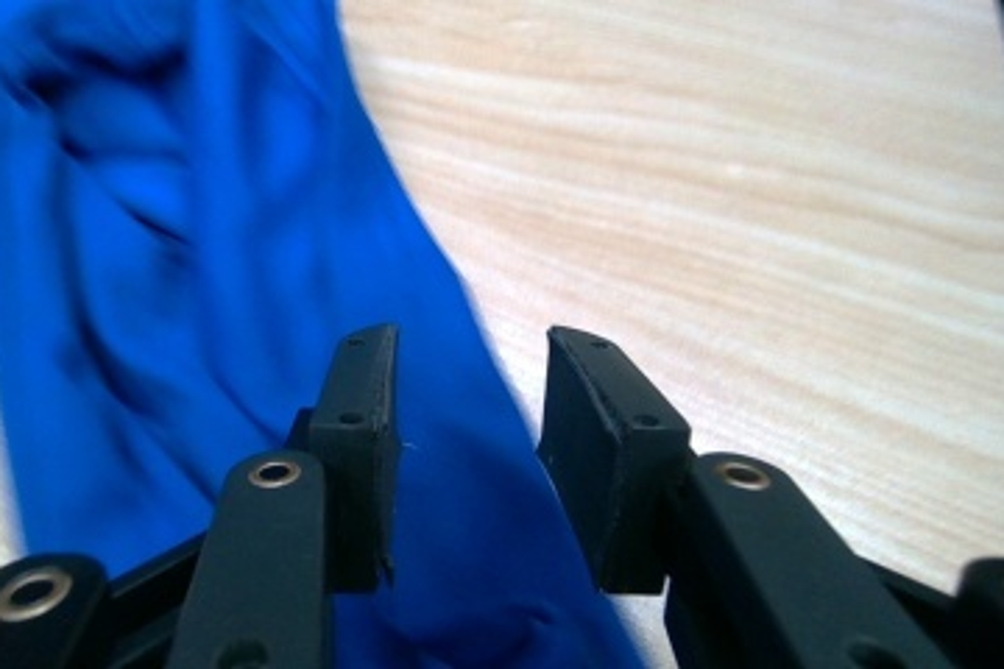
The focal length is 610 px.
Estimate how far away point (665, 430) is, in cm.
7.0
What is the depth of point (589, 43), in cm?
21.9
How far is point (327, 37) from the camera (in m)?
0.200
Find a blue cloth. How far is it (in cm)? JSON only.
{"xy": [179, 252], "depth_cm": 15.5}
